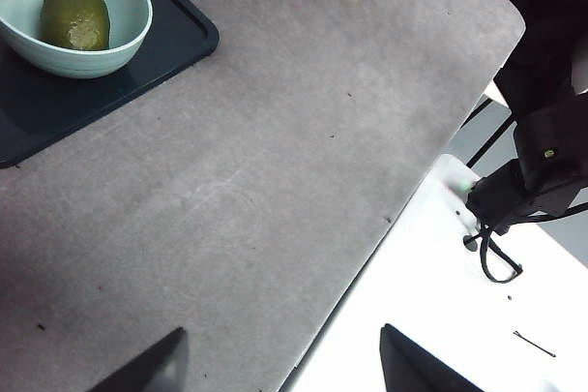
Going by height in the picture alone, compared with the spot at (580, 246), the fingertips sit lower.
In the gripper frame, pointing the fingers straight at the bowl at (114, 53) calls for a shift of 13.2 centimetres left and 8.1 centimetres up.
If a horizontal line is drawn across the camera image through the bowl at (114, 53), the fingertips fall below it.
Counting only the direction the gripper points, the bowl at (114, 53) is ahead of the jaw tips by 26.0 centimetres.
